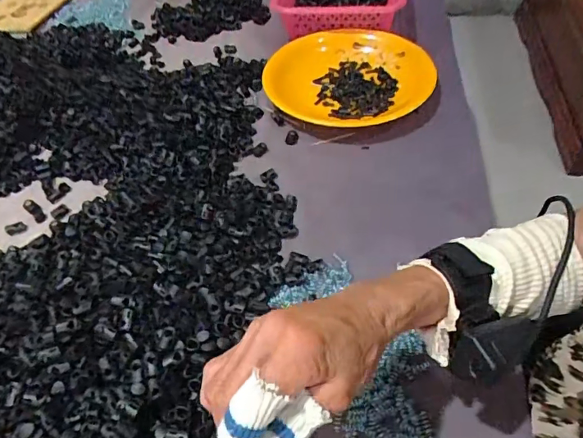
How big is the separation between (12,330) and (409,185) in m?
0.46

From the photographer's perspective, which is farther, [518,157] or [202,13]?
[518,157]

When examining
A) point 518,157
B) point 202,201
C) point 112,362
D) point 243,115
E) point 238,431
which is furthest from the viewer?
point 518,157

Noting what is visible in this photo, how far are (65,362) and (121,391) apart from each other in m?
0.06

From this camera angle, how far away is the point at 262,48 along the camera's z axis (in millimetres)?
883

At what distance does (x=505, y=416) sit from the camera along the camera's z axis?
1.232 ft

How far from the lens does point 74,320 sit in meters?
0.42

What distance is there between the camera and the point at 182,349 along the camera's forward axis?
0.41m

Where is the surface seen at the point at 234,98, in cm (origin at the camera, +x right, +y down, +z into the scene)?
(-8.5, -18.0, 68.6)

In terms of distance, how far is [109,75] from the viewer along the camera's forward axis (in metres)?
0.70

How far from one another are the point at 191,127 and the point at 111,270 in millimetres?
228

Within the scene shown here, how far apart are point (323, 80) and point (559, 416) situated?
1.771 ft

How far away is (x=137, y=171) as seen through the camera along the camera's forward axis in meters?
0.59

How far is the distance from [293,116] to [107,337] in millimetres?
359

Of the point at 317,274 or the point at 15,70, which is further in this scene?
the point at 15,70

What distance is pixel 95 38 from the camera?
82.4cm

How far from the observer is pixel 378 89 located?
26.69 inches

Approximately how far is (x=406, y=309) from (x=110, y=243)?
0.35m

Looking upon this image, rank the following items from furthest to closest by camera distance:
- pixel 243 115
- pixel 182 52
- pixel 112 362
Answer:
pixel 182 52, pixel 243 115, pixel 112 362

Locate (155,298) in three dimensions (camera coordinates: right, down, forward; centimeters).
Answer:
(-13.0, 7.6, 44.5)

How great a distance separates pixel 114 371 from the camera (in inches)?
16.18

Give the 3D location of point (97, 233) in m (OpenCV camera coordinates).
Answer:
(-0.215, 0.016, 0.517)

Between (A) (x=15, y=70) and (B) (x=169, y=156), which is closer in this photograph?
(B) (x=169, y=156)
